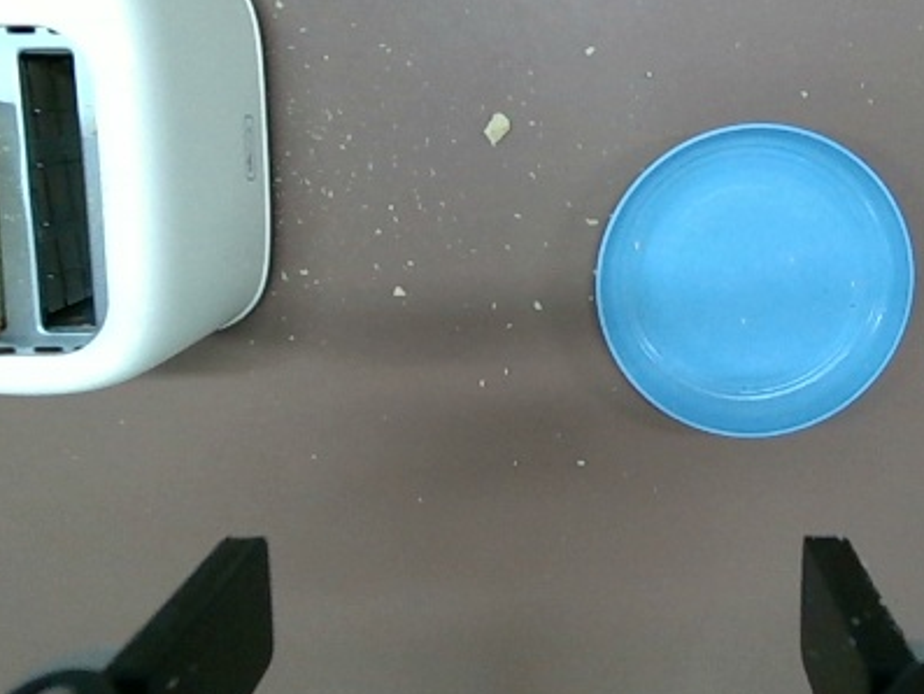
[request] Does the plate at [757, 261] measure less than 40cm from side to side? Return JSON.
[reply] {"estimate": true}
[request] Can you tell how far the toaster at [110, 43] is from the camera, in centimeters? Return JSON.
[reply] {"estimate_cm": 40.0}
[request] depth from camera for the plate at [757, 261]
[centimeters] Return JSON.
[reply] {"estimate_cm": 57.8}
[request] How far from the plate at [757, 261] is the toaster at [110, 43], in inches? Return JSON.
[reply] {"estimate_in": 15.0}
